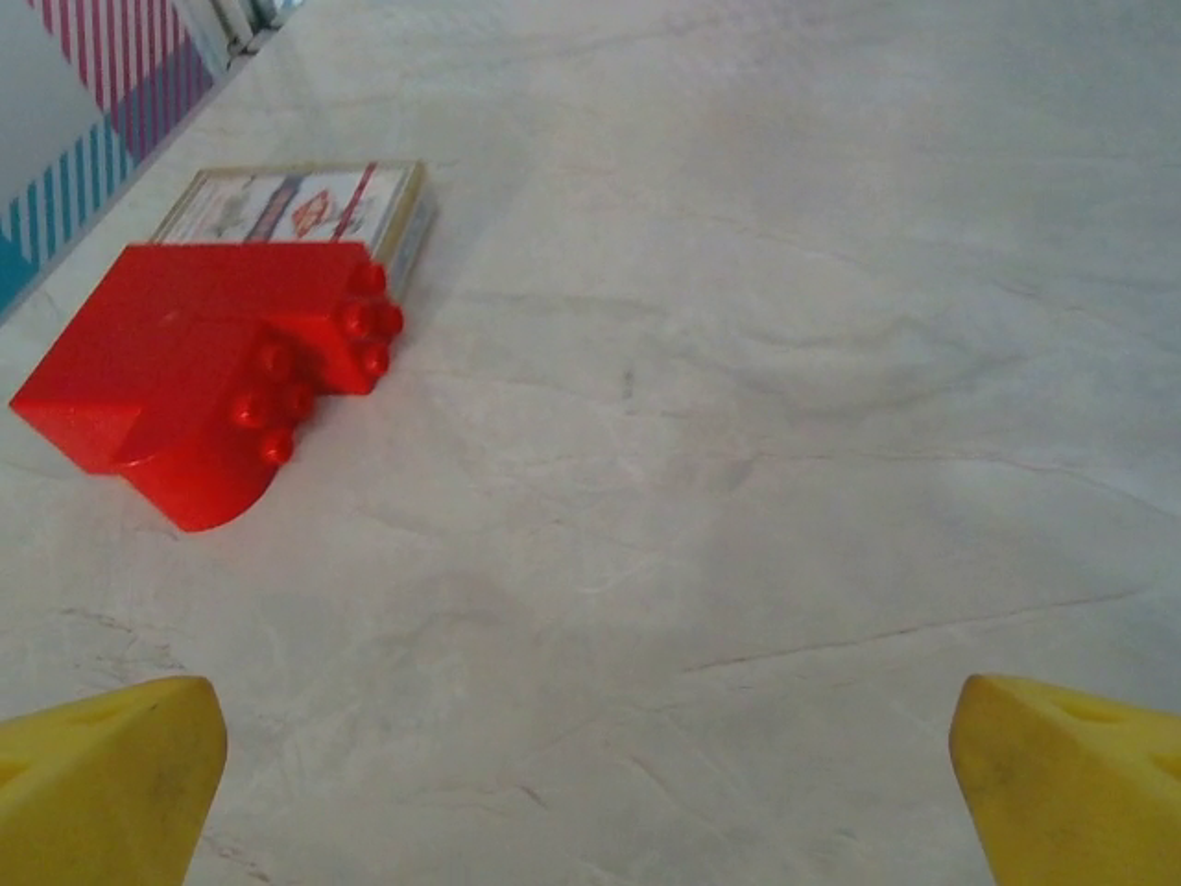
The estimated width of the red block is 71 mm.
The red block has a depth from the camera of 176 mm.
